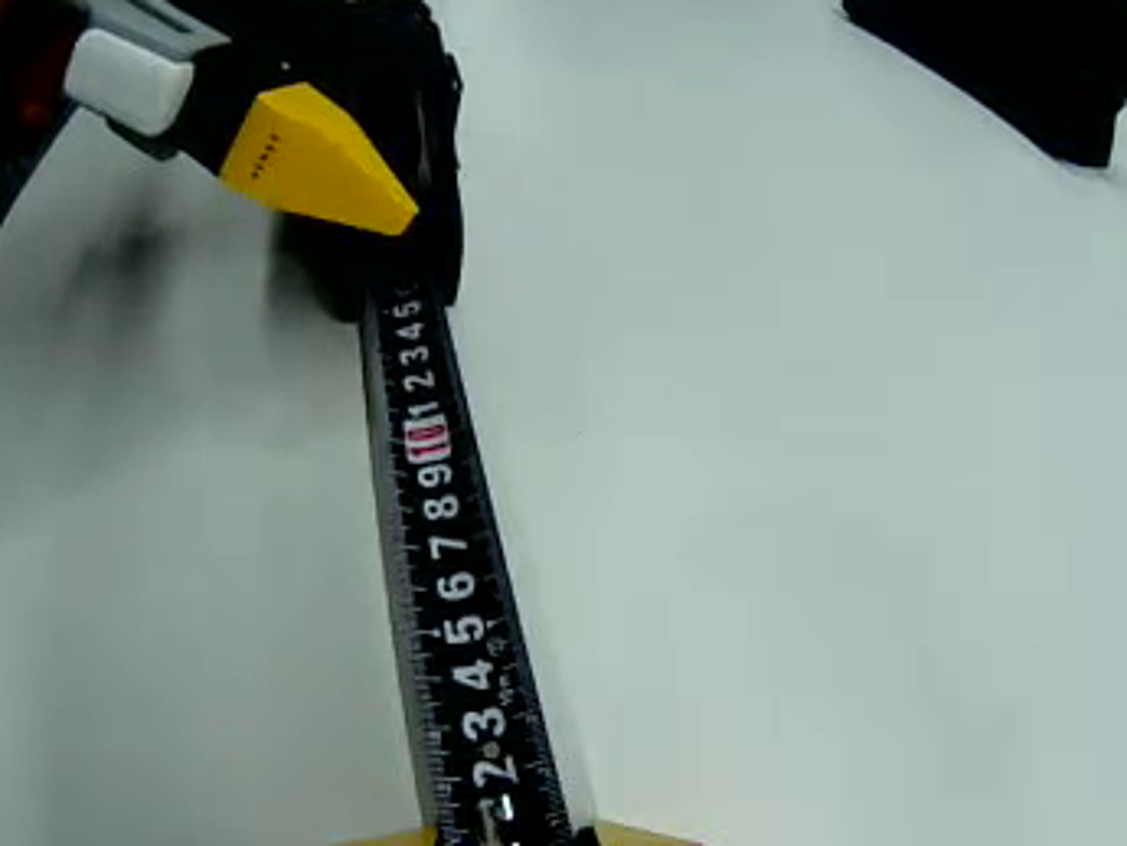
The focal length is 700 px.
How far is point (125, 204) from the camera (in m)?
0.262
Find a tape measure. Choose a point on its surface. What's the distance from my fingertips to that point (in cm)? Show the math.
Where the fingertips would meet: at (514, 822), depth ≈ 12.5 cm
Tape measure: at (478, 730), depth ≈ 12.2 cm
Ahead = object depth − fingertip depth = 12.2 − 12.5 = -0.3 cm
Right of the fingertips ≈ -0.7 cm
Down from the fingertips ≈ -2.1 cm
Distance = √(ahead² + right² + down²) = √((-0.3)² + (-0.7)² + (-2.1)²) = 2.2 cm
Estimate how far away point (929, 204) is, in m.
0.237
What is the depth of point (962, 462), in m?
0.166
